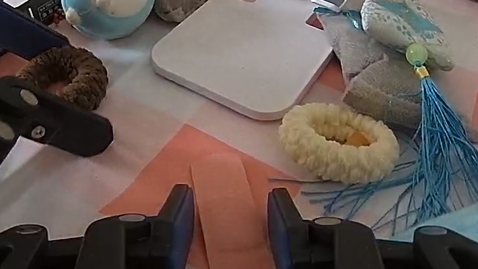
Q: With zero at the image's left edge, would a horizontal ruler reading at the brown scrunchie near (74, 75) exceed one at the cream scrunchie near (314, 133)?
A: no
Q: Suppose the image were accidentally flipped horizontally. Would the brown scrunchie near (74, 75) then show up to the left or right of the cream scrunchie near (314, 133)?
A: right
